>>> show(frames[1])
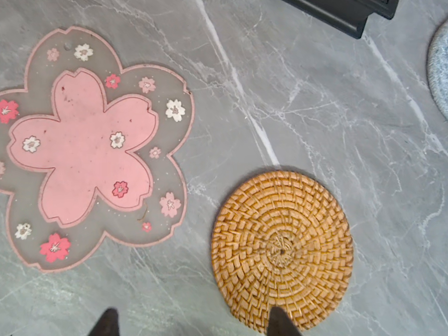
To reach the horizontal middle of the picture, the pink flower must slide right.
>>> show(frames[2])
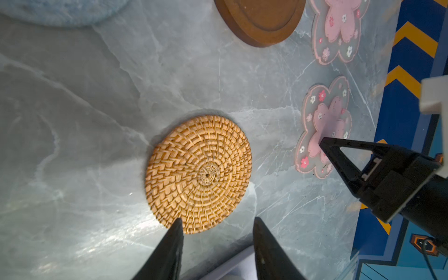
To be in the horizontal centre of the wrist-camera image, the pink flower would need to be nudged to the left.
